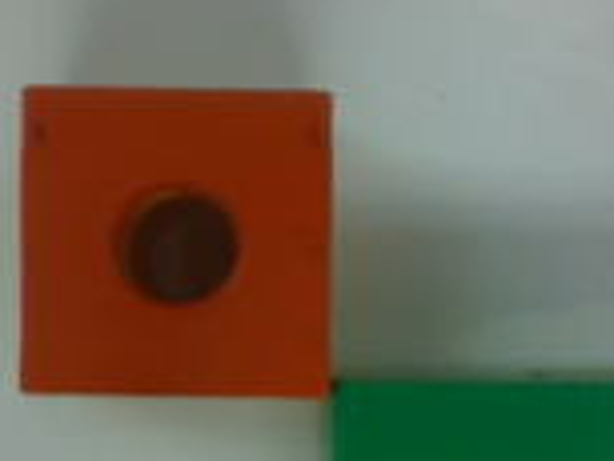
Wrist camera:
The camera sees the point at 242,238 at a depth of 6.0 inches.
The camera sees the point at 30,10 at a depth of 7.2 inches.
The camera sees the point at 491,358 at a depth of 7.3 inches.
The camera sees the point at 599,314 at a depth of 7.3 inches.
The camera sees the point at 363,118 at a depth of 7.3 inches.
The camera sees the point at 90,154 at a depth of 6.0 inches.
